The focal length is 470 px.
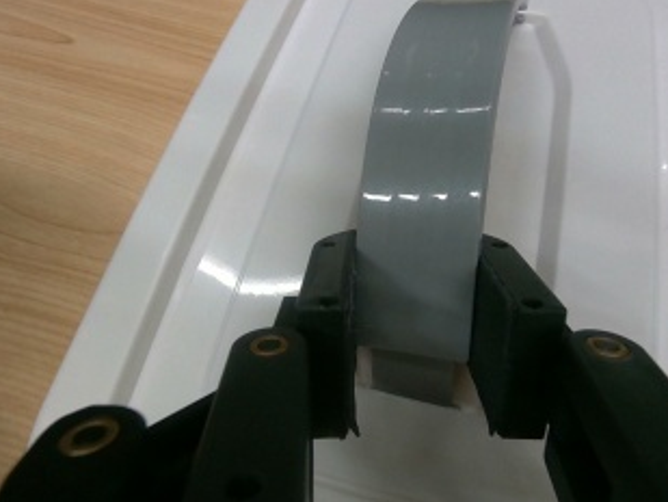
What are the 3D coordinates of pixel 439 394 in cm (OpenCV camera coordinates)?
(2.8, 3.8, 12.3)

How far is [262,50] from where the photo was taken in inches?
7.29

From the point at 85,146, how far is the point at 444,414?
15.5 centimetres

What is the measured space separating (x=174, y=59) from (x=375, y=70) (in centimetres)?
7.9

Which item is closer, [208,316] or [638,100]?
[208,316]

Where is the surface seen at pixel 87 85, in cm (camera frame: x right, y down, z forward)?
(-9.5, -6.4, 18.6)

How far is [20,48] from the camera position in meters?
0.196

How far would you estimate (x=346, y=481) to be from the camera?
11.5 cm

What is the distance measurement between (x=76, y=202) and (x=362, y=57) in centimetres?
11.6

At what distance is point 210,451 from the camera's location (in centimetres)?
5.4

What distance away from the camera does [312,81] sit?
17.8 centimetres

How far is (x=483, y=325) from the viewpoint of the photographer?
90 millimetres

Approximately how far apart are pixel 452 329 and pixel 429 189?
0.031m

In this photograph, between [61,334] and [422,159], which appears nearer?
[422,159]

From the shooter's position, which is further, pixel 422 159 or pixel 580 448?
pixel 422 159

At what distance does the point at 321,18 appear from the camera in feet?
0.619

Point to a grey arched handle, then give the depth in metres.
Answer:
(435, 154), 0.101 metres

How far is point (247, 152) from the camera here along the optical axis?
0.555 ft
